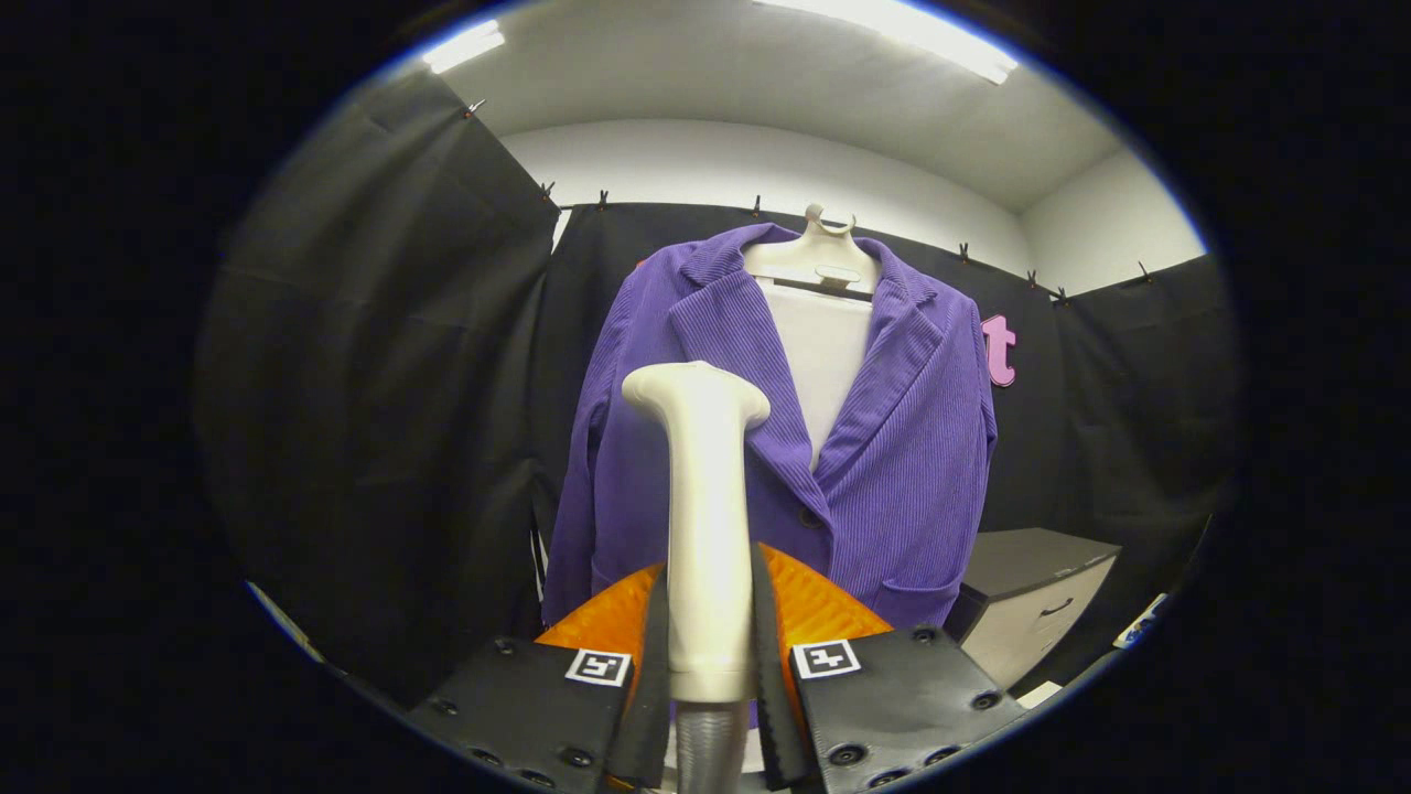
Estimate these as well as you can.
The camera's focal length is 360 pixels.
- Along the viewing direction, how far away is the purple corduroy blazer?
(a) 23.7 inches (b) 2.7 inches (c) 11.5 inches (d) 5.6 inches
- c
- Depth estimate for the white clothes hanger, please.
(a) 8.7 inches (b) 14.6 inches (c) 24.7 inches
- b
